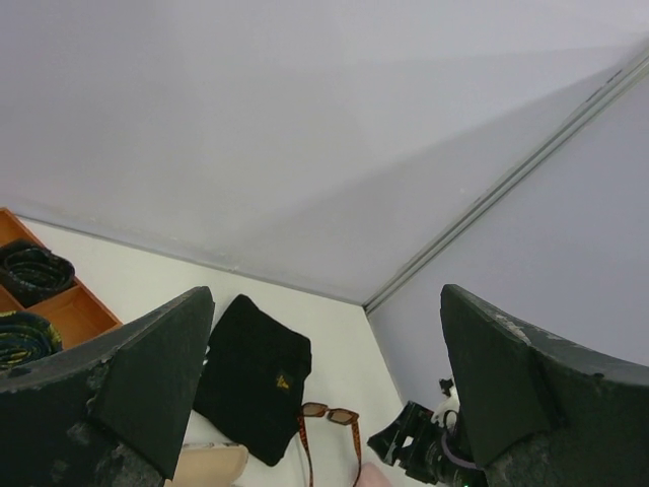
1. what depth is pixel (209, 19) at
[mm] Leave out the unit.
556
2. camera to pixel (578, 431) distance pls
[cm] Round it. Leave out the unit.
7
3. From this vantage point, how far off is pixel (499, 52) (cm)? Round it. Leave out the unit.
73
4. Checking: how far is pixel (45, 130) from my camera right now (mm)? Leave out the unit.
593
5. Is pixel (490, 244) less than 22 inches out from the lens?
Nope.
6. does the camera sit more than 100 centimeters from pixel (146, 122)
Nope.
